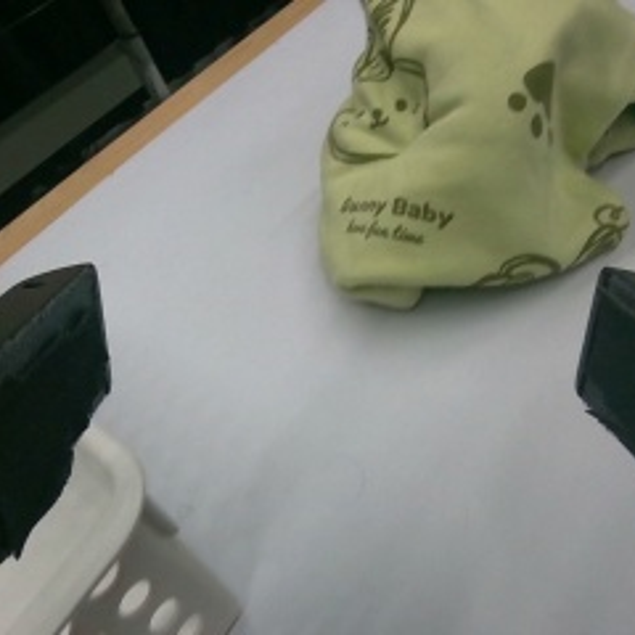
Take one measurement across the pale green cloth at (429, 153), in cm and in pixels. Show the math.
Actual span ≈ 12.7 cm
Edges: (324, 153), (609, 153)
Apparent span = 609 - 324 = 285 px
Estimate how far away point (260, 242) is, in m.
0.31
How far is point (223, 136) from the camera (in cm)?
41.9
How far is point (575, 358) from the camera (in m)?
0.20
